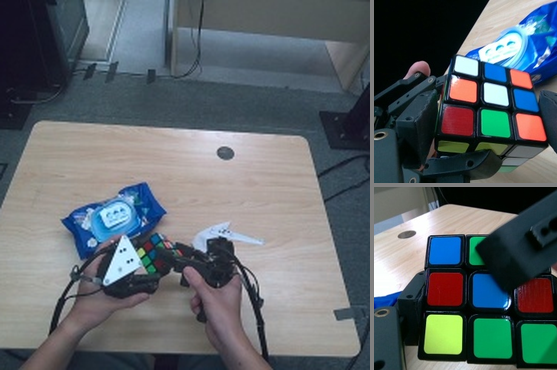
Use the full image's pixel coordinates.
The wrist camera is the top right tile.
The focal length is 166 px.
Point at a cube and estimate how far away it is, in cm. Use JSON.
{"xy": [492, 94], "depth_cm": 9.6}
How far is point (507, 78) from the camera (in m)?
0.110
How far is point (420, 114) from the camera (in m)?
0.068
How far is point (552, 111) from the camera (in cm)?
7.9
